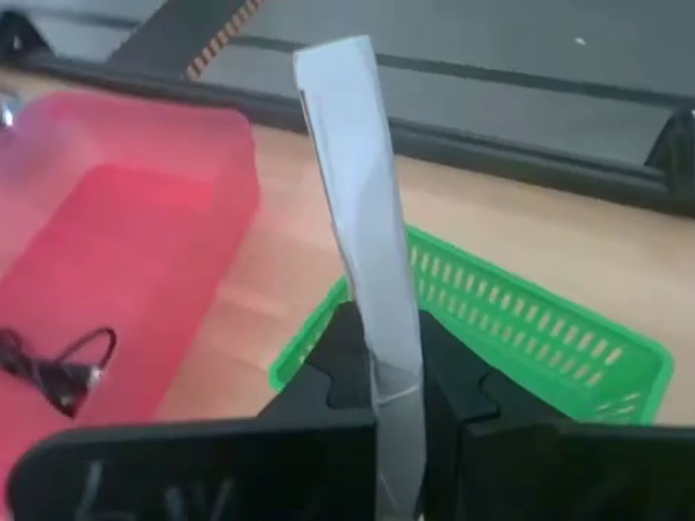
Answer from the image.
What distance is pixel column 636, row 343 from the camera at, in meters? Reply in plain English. The distance between the lens and pixel column 636, row 343 is 0.214 m.
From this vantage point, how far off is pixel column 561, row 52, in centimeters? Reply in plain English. The camera sees pixel column 561, row 52 at a depth of 163.2 cm.
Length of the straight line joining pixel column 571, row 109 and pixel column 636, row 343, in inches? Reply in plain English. Pixel column 571, row 109 and pixel column 636, row 343 sit about 55.2 in from each other.
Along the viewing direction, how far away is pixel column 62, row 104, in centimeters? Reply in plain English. Pixel column 62, row 104 sits 36.3 cm from the camera.
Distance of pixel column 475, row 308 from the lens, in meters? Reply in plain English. The distance from the camera to pixel column 475, row 308 is 0.262 m.
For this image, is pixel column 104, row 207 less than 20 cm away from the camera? No
